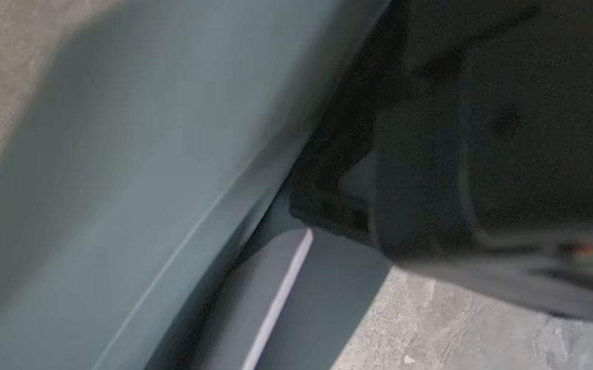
The spot at [537, 368] closer than 70 cm to the lens? Yes or no?
Answer: yes
please estimate depth for the spot at [446, 361]
No need to be exact.
Answer: 34 cm
Kindly provide the distance between the spot at [482, 358] and the spot at [537, 368]. No need to be exact.
Answer: 4 cm
Please tell me the depth of the spot at [588, 354] as seen from the camera. No need to be exact.
Answer: 37 cm
Tell me the distance from the viewpoint to the spot at [482, 358]. No need to be exact.
Answer: 35 cm
How much is the distance from the spot at [446, 361] to the spot at [588, 354]? No need to be exact.
Answer: 10 cm
